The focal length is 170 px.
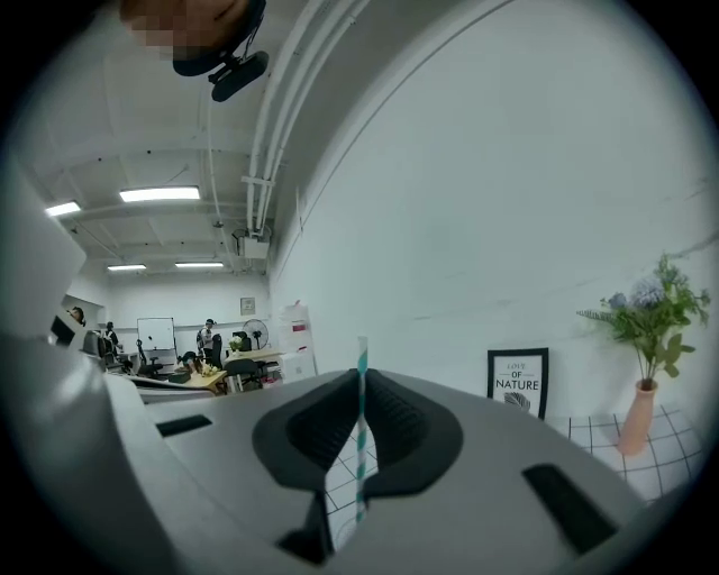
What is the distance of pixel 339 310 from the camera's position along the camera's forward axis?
43.33 inches

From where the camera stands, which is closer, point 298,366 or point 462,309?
point 462,309

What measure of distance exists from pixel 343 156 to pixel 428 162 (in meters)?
0.787

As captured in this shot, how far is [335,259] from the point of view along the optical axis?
3.716 ft

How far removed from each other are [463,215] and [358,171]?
0.711m

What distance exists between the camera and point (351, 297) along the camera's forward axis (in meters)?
0.976

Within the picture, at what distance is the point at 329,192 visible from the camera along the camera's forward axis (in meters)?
1.211

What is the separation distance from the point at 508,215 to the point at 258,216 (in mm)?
2961

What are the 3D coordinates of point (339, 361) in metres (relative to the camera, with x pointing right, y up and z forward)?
(-0.157, -0.523, 1.124)

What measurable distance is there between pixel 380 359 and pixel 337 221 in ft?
2.920

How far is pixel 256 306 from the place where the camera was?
523.7 cm

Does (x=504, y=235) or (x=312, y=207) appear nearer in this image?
(x=504, y=235)

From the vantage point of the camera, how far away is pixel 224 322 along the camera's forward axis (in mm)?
4492

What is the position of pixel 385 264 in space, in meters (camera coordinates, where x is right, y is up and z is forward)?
(0.102, 0.095, 0.727)

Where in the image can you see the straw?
(362, 438)

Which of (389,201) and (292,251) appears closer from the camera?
(389,201)

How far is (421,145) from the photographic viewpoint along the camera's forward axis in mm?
524

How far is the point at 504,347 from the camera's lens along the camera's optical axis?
1.146 feet
